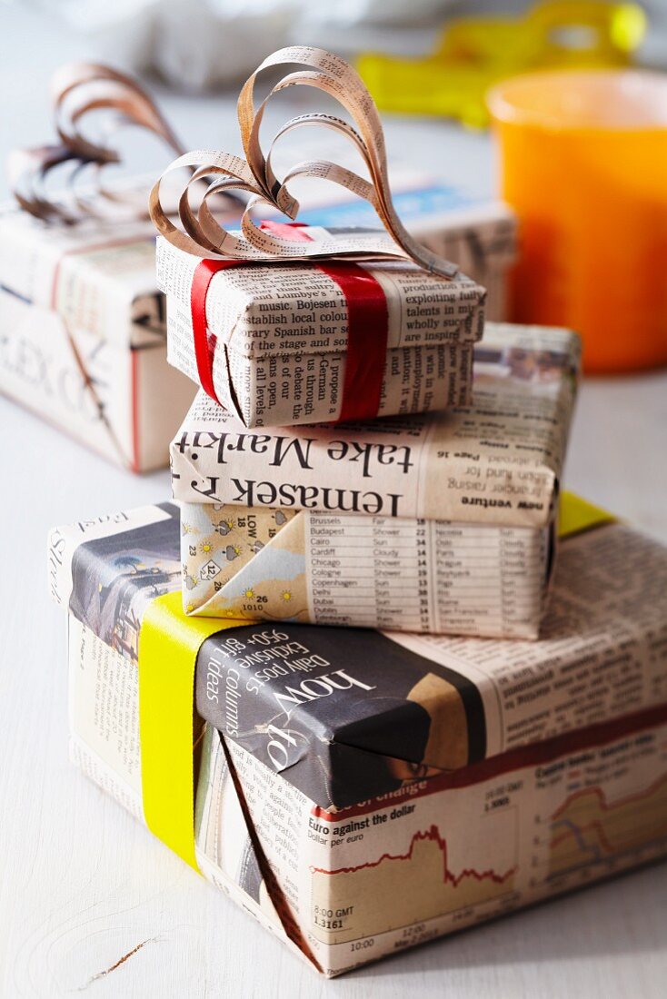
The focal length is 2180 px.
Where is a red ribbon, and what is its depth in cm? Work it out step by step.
Position in the image: (358, 328)
Edges: (192, 286), (386, 351)
Span in the image = √((386 - 192)² + (351 - 286)²) = 205 px
Real span ≈ 6.0 cm
Distance = focal length × real span / span in the image = 2180 × 6.0 / 205 = 63.8 cm
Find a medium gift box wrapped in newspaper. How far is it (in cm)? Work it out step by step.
Position in the image: (388, 507)
Edges: (181, 555), (562, 461)
Span in the image = √((562 - 181)² + (555 - 461)²) = 392 px
Real span ≈ 11.6 cm
Distance = focal length × real span / span in the image = 2180 × 11.6 / 392 = 64.5 cm
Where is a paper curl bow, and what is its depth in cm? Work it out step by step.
Position in the image: (278, 191)
Edges: (149, 209), (386, 158)
Span in the image = √((386 - 149)² + (209 - 158)²) = 242 px
Real span ≈ 7.2 cm
Distance = focal length × real span / span in the image = 2180 × 7.2 / 242 = 64.9 cm
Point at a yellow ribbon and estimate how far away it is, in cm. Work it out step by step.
Position in the image: (179, 712)
Edges: (143, 740), (567, 492)
Span in the image = √((567 - 143)² + (740 - 492)²) = 491 px
Real span ≈ 14.7 cm
Distance = focal length × real span / span in the image = 2180 × 14.7 / 491 = 65.3 cm
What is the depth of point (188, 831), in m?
0.656
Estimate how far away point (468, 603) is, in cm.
64.9
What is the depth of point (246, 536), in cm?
65.2
